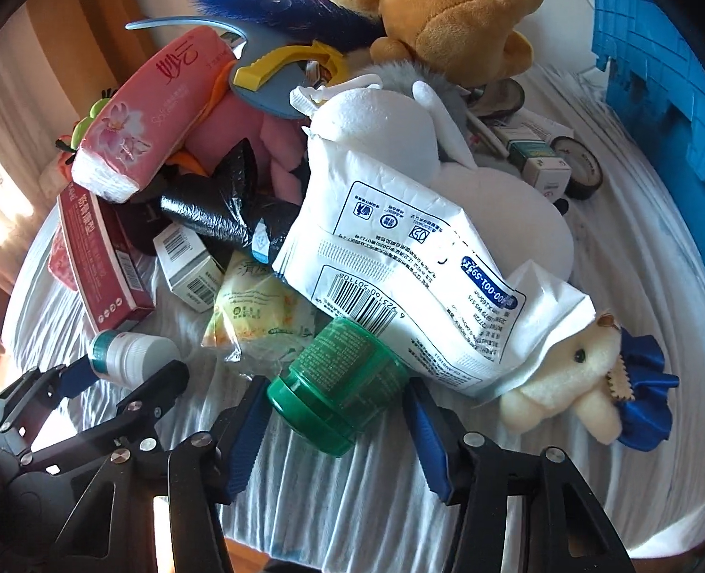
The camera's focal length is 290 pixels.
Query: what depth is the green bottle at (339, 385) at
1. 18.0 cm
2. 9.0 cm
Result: 2
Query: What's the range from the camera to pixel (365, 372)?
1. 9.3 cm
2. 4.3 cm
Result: 1
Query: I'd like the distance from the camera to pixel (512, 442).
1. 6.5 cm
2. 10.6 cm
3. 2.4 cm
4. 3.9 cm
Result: 2
